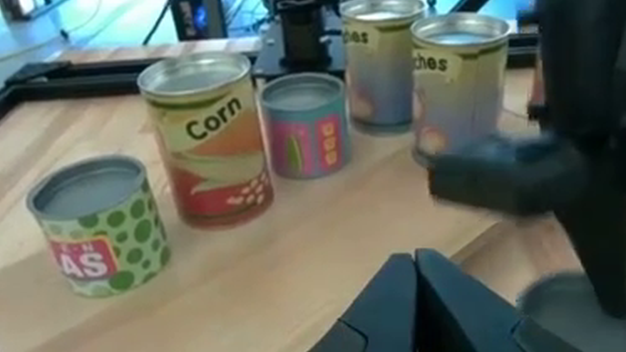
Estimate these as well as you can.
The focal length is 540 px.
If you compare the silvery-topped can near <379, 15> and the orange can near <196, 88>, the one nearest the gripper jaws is the orange can.
